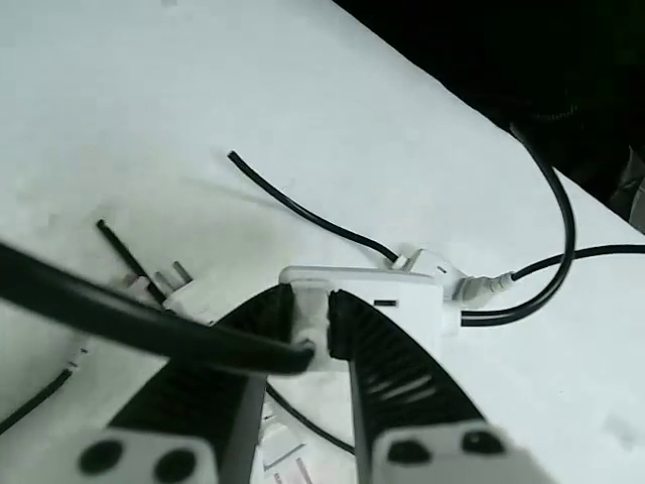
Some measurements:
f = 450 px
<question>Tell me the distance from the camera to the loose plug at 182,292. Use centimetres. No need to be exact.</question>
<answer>The camera sees the loose plug at 182,292 at a depth of 25 cm.</answer>
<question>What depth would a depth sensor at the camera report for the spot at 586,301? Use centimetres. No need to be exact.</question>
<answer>The depth of the spot at 586,301 is 33 cm.</answer>
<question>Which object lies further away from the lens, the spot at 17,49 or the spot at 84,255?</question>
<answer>Looking at the spot at 17,49 and the spot at 84,255, the one further back is the spot at 17,49.</answer>
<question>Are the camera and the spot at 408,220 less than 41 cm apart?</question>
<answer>yes</answer>
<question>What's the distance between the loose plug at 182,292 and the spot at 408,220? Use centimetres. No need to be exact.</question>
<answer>Going straight from the loose plug at 182,292 to the spot at 408,220 covers 16 cm.</answer>
